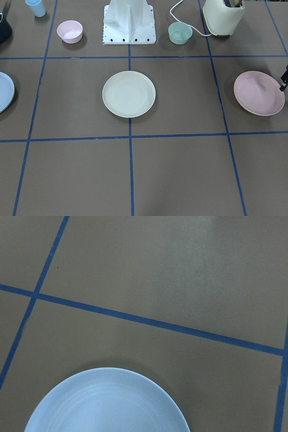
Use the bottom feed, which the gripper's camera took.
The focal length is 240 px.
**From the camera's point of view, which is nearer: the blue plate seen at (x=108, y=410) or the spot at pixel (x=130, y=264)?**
the blue plate seen at (x=108, y=410)

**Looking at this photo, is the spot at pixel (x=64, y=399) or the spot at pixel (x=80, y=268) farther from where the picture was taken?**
the spot at pixel (x=80, y=268)

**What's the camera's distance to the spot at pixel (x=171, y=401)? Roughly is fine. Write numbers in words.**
three hundred twenty-three millimetres

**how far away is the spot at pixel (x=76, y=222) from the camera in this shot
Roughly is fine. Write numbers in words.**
four hundred twenty-nine millimetres

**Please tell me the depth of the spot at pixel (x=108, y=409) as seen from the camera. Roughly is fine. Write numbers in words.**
three hundred forty-four millimetres

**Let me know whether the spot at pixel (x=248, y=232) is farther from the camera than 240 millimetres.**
yes

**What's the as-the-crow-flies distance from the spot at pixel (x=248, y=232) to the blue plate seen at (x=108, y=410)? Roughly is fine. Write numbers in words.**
three hundred sixty-one millimetres

